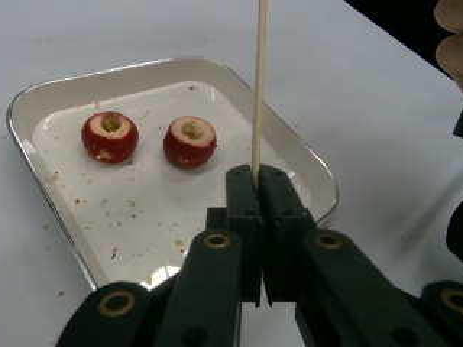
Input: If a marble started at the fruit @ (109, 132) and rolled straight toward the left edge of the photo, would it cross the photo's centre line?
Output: No
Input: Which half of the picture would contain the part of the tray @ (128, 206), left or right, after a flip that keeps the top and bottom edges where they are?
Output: Right
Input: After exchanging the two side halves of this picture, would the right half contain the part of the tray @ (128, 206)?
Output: Yes
